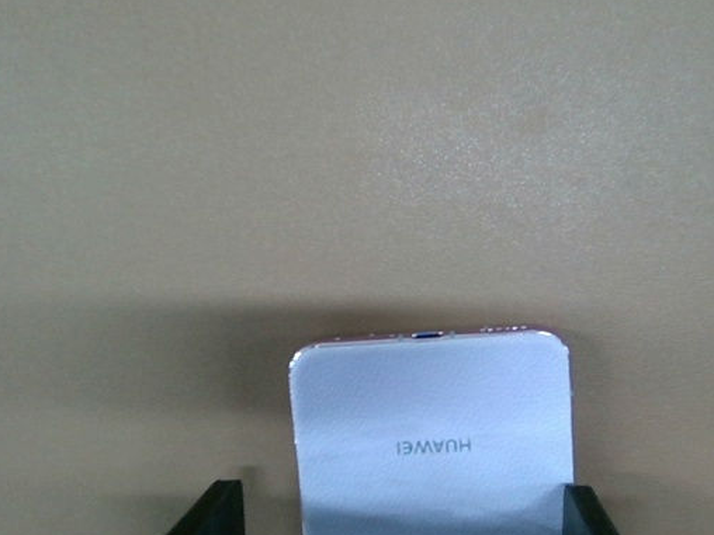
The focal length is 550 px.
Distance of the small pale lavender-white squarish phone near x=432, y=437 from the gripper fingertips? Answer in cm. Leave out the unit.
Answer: 3.6
